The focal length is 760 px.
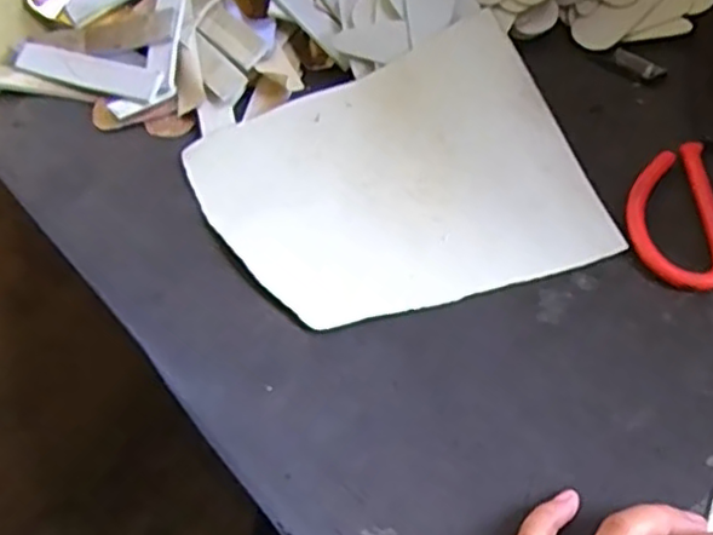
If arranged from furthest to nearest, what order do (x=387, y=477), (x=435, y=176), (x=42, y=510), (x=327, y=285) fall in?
(x=42, y=510) → (x=435, y=176) → (x=327, y=285) → (x=387, y=477)

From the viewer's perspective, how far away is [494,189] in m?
0.409

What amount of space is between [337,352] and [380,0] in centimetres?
23.5

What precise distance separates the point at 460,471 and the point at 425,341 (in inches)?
2.53

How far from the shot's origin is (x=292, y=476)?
0.331 m

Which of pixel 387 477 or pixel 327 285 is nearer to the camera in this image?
pixel 387 477

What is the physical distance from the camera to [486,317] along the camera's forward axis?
36.9 cm

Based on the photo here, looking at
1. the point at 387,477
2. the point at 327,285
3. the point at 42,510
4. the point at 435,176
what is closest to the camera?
the point at 387,477

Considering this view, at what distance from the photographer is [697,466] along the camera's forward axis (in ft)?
1.056

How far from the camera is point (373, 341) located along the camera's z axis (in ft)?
1.192

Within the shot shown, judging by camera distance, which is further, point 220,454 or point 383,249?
point 383,249

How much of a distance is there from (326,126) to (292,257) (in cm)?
9.6

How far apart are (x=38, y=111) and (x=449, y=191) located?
0.277 meters

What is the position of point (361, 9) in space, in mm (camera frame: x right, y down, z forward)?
(3, -162, 473)

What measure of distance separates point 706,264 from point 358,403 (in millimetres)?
189

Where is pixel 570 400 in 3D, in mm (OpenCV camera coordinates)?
(99, 61, 343)

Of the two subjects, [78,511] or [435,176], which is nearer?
[435,176]

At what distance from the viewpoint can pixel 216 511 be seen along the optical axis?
2.587 ft

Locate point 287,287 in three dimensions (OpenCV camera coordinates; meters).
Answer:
(-0.033, 0.010, 0.376)

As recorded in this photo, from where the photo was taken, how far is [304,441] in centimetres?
33.8

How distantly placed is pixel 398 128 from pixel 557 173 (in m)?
0.095

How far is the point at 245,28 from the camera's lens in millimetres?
484

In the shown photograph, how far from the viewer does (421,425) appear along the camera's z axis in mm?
341
